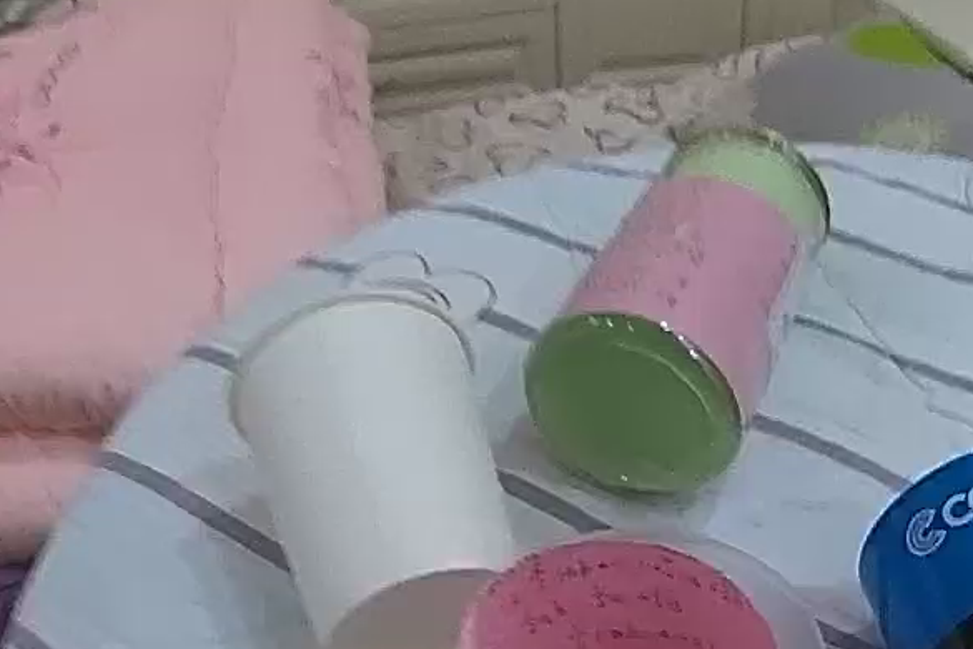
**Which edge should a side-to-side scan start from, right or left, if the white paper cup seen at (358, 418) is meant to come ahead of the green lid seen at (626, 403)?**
left

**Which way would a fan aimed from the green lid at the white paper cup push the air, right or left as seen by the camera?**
left

